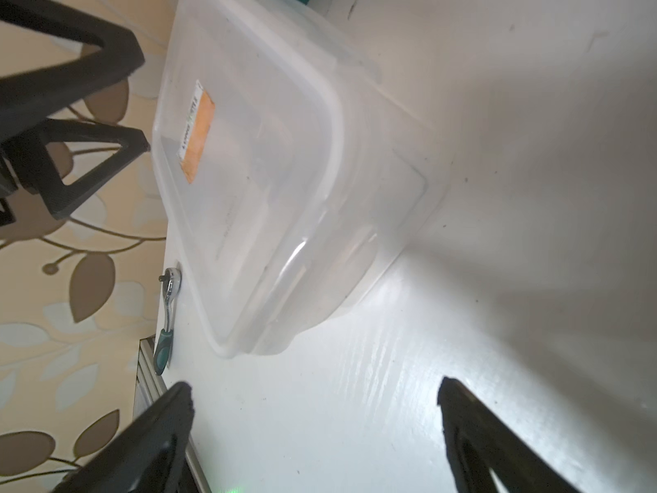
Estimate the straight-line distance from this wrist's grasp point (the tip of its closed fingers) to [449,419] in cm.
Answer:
4.6

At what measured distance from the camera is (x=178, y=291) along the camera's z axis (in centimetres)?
36.1

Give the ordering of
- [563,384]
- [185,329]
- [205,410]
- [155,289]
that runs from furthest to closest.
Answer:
1. [155,289]
2. [185,329]
3. [205,410]
4. [563,384]

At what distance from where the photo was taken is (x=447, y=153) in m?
0.129

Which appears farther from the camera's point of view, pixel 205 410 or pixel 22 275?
pixel 22 275

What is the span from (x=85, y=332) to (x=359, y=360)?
530 millimetres

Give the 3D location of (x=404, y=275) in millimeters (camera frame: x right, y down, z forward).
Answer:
(38, 14, 143)

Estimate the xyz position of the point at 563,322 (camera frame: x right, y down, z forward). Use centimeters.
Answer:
(8.2, 2.5, 10.4)

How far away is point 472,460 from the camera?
8.6 cm

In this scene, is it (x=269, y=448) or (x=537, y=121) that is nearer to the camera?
(x=537, y=121)

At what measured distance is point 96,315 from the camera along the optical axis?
1.486ft

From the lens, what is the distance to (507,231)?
0.376ft

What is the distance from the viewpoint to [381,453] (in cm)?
15.0

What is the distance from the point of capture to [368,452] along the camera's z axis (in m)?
0.155

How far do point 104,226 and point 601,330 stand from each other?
0.558 meters

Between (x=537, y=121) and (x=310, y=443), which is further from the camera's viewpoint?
(x=310, y=443)

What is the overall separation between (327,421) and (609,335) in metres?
0.143

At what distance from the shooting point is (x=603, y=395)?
0.319 ft

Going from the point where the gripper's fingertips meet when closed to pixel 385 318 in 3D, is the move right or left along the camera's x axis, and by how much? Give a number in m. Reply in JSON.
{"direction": "right", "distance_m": 0.036}

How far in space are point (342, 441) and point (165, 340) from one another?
314 mm

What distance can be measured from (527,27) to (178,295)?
1.313 feet

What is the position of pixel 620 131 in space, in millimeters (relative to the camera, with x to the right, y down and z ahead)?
(93, -35, 95)

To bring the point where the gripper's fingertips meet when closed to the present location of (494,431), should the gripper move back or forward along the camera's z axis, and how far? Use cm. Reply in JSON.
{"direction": "back", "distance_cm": 1.9}

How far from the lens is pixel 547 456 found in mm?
106

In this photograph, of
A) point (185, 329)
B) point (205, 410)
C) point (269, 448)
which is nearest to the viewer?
point (269, 448)

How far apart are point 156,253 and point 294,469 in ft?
1.419

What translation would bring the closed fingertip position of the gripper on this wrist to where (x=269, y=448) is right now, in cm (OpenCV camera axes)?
(-4.1, 9.9, 12.1)
